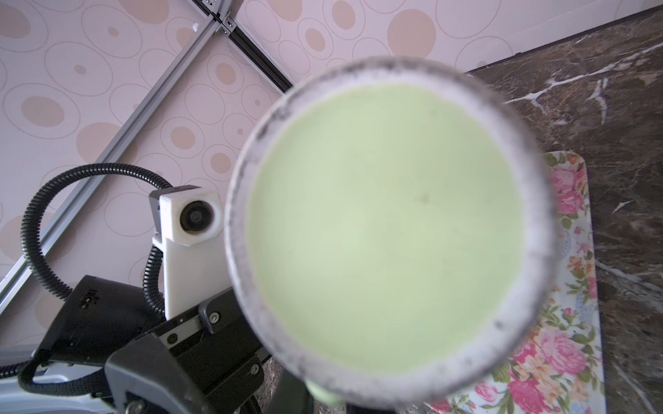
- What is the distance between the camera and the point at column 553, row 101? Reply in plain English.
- The distance from the camera to the point at column 553, row 101 is 32.6 centimeters.
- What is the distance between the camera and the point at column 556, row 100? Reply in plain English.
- The distance from the camera to the point at column 556, row 100 is 32.4 centimeters.
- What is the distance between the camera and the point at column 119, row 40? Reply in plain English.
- The distance from the camera to the point at column 119, row 40 is 54.9 centimeters.
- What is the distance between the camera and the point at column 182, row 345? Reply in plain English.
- The distance from the camera to the point at column 182, row 345 is 14.9 centimeters.
